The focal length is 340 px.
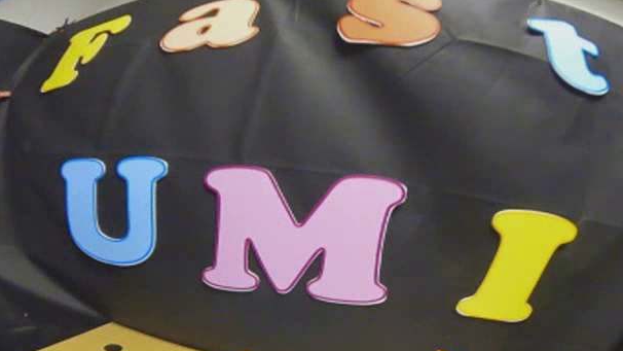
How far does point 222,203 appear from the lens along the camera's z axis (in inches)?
22.13

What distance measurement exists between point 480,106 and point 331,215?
31.1 cm

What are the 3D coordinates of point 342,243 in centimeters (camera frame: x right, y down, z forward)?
(5.0, 12.1, 52.7)

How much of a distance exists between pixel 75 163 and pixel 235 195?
0.421m

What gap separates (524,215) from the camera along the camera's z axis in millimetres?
461

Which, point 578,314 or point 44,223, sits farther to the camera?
point 44,223

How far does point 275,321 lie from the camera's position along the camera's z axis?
0.554 metres

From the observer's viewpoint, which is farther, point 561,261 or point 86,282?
point 86,282

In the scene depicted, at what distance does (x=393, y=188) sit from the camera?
1.657 ft

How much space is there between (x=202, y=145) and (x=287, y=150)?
0.160m

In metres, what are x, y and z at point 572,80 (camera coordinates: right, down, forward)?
(0.443, -0.227, 0.451)

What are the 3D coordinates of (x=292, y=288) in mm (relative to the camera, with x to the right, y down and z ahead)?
(-33, 214, 543)

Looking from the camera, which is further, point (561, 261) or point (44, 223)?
point (44, 223)

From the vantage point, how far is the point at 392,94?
512mm

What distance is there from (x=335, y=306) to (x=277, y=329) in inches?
5.01

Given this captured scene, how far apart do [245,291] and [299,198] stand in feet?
0.709

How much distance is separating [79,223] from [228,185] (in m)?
0.407

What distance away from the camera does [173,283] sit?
595mm

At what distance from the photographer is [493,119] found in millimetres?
479

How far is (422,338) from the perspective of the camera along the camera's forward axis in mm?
502

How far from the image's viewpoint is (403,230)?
508mm
